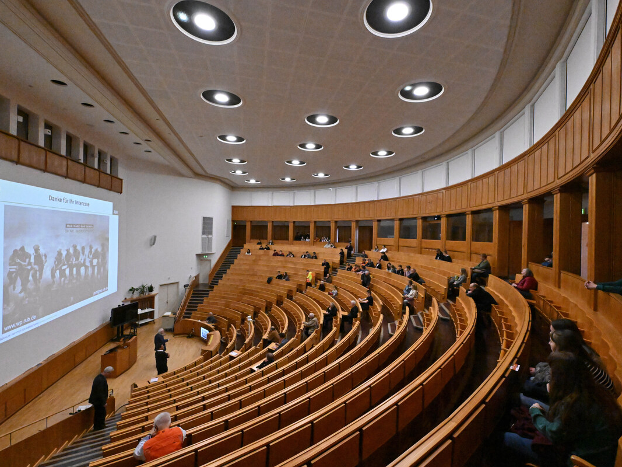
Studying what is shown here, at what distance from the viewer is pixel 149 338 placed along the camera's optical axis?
11195mm

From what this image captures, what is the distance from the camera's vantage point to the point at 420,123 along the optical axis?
8.00m

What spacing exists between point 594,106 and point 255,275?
1308 centimetres

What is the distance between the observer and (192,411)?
152 inches

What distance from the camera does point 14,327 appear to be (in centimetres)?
607

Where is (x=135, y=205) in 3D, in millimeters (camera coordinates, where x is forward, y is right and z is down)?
(11841, -6924, -1098)

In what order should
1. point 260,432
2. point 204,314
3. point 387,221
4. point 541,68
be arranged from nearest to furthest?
point 260,432, point 541,68, point 204,314, point 387,221

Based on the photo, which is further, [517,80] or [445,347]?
[517,80]

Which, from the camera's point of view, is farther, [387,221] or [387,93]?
[387,221]

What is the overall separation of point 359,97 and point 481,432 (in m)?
6.30

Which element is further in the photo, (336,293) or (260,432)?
(336,293)

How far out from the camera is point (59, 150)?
7708 mm

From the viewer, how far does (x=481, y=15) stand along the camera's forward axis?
4.06 meters

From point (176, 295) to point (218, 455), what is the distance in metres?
12.9

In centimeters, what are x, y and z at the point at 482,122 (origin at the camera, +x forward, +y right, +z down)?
(812, 469, -302)

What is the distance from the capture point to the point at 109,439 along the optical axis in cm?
452

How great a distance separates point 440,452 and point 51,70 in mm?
8018

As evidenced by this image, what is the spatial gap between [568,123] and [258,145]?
27.1ft

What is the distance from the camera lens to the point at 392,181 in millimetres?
14213

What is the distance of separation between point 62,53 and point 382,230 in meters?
14.0

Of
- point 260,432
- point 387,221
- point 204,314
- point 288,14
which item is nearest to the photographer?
point 260,432

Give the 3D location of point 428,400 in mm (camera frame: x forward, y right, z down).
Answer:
(2633, 1039, 1472)

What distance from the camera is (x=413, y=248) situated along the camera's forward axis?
12.7 metres
